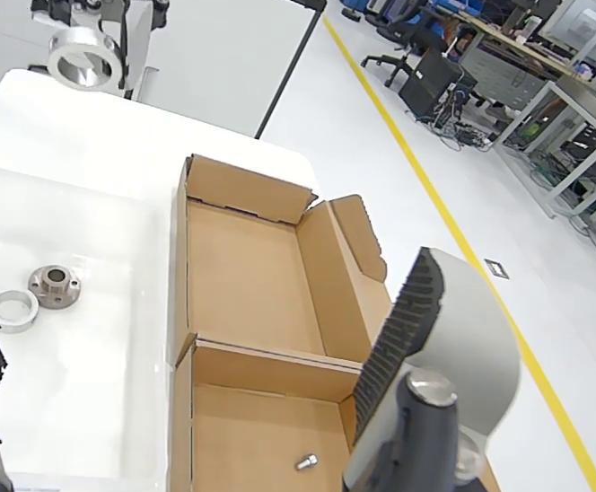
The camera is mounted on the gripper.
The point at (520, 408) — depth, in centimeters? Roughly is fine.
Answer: 191 cm.
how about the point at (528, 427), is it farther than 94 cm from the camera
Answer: Yes.
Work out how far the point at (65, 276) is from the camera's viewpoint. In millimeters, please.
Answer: 425 mm.
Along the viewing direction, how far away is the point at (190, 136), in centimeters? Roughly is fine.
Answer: 76 cm.
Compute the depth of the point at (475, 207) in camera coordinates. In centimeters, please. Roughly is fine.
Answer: 310 cm.
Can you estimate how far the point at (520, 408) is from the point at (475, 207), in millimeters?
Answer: 1520 mm.
